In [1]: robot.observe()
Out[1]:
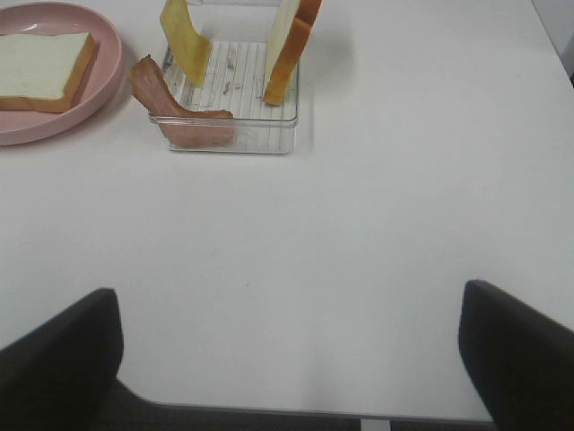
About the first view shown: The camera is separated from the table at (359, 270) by 14 inches.
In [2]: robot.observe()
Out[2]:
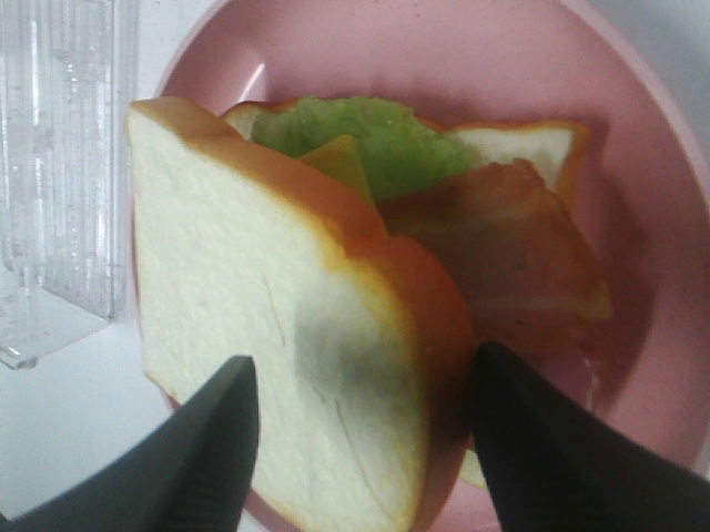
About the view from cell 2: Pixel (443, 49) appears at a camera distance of 6 inches.
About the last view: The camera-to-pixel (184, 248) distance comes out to 6 inches.
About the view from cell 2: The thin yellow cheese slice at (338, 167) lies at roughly 6 inches from the camera.
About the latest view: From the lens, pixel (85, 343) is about 12 inches away.
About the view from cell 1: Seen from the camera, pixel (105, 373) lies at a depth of 4 inches.
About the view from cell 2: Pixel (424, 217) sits 5 inches from the camera.
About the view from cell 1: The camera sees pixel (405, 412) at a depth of 12 inches.
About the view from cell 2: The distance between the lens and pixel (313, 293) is 4 inches.
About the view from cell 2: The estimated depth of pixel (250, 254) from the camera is 5 inches.
